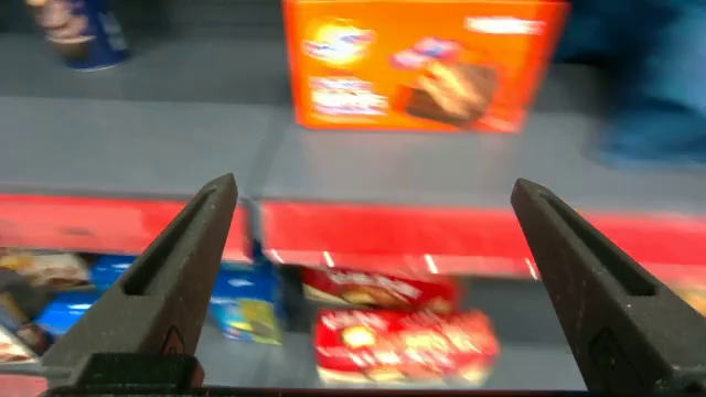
Query: At what distance from the camera does the surface at (483, 73) appear? In mm, please.
Result: 299 millimetres
Query: Compute the depth of the surface at (47, 136) in camera coordinates. In mm, please.
Result: 314 millimetres
Query: Who is nearer to the camera, the surface at (148, 22) or the surface at (612, 218)?
Result: the surface at (612, 218)
Query: Please compare the surface at (233, 38) and the surface at (129, 111) and say which is nearer to the camera.
Result: the surface at (129, 111)
Query: Depth of the surface at (149, 62) from the viewer? In mm, please.
Result: 416 millimetres
Query: Let me check the distance from the surface at (233, 38) to the surface at (483, 73). In mm, please.
Result: 324 millimetres
